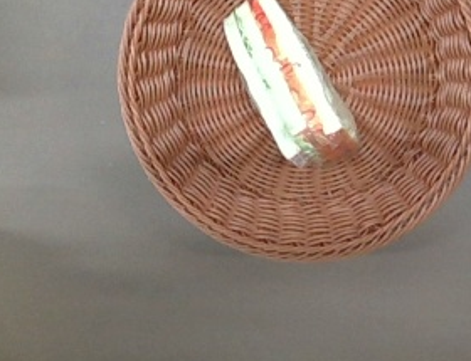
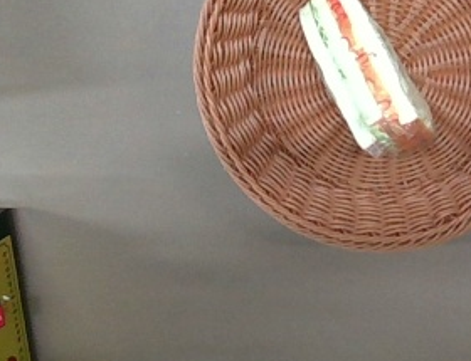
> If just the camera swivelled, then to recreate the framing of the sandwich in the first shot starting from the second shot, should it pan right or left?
Right.
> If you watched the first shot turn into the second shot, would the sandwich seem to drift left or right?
Right.
